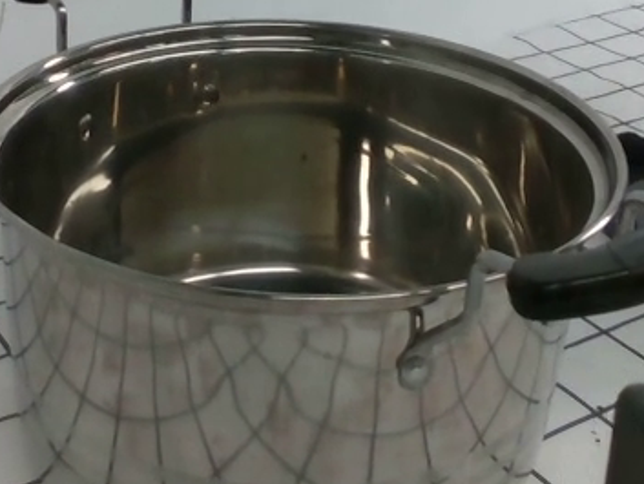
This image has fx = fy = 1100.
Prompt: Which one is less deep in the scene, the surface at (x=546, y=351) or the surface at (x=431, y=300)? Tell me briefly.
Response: The surface at (x=431, y=300) is closer.

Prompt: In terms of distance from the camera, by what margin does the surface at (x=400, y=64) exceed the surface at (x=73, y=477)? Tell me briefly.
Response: Just about 10.0 centimetres.

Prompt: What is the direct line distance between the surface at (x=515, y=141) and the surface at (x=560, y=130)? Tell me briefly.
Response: Best guess: 2.5 centimetres.

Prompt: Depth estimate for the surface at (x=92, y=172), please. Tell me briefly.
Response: About 45.8 centimetres.

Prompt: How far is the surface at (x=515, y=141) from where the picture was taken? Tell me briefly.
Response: 44.8 centimetres.

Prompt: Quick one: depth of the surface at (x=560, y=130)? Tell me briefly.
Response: 42.7 centimetres.

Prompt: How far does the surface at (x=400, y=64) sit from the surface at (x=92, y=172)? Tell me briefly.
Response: 14.1 centimetres or so.

